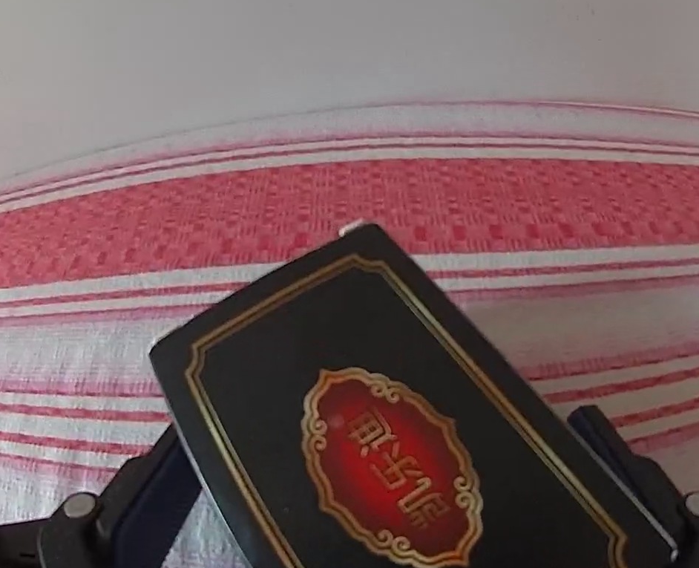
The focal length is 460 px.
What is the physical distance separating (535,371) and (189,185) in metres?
0.154

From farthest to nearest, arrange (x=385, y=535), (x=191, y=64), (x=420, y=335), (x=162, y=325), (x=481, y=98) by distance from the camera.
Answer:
(x=481, y=98)
(x=191, y=64)
(x=162, y=325)
(x=420, y=335)
(x=385, y=535)

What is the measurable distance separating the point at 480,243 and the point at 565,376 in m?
0.056

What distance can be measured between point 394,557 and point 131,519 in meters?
0.051

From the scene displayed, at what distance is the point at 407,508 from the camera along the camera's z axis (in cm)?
7.1

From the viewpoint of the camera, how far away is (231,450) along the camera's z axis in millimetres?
82

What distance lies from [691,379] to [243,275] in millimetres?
155

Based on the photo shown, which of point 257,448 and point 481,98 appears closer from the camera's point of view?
point 257,448

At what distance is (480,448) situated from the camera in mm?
76

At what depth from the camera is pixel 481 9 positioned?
0.529 ft

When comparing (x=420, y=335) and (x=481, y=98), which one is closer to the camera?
(x=420, y=335)

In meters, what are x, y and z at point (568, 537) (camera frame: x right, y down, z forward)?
(0.037, 0.044, 0.063)

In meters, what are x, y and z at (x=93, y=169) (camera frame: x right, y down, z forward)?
(-0.134, -0.058, 0.204)

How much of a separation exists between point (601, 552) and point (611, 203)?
0.145 metres

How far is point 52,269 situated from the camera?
0.535ft

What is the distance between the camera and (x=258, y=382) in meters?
0.090

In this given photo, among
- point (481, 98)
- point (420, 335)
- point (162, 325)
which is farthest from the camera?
point (481, 98)

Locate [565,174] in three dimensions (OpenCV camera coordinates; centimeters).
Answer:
(9.1, -4.7, 17.3)

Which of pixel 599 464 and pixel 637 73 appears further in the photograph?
pixel 637 73

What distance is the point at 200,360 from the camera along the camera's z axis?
95 millimetres

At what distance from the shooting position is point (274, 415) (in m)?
0.085

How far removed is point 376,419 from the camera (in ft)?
0.269

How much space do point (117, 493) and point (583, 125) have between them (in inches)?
9.29
